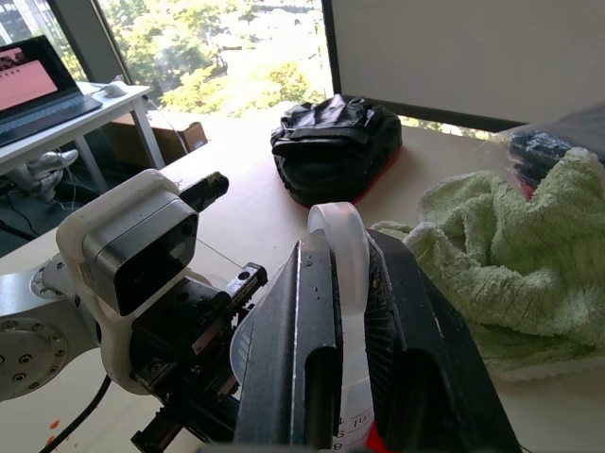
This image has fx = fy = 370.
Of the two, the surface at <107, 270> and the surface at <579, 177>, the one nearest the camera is the surface at <107, 270>.
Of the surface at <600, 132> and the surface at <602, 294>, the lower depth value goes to the surface at <602, 294>.
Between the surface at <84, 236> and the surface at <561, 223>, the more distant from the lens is the surface at <561, 223>.
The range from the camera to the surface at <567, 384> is 255 mm.
